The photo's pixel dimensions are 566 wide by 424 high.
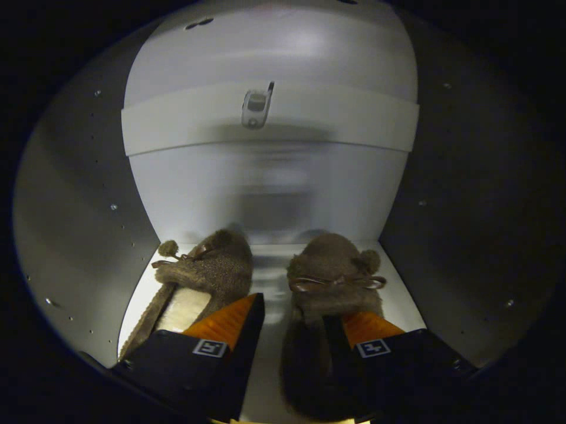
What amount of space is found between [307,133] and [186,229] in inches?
8.21

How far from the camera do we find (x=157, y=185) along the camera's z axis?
0.198 meters

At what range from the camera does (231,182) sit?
0.195 metres

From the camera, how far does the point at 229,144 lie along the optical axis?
0.549 feet

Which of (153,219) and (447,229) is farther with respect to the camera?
(153,219)

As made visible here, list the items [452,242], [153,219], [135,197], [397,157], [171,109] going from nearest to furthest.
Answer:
[452,242] < [171,109] < [397,157] < [135,197] < [153,219]

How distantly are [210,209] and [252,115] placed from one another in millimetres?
130

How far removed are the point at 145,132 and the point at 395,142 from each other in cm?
25.8

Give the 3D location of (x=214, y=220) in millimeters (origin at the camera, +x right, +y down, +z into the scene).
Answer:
(-85, 11, 228)

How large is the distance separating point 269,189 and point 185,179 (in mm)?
95

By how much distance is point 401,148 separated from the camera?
15.8cm

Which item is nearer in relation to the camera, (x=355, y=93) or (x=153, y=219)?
(x=355, y=93)

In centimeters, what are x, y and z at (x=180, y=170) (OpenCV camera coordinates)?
(-11.3, -5.3, 18.6)

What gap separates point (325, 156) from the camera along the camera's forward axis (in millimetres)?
170

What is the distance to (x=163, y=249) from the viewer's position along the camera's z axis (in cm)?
16.6

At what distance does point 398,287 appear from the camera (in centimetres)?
17.0

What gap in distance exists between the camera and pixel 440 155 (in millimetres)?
121
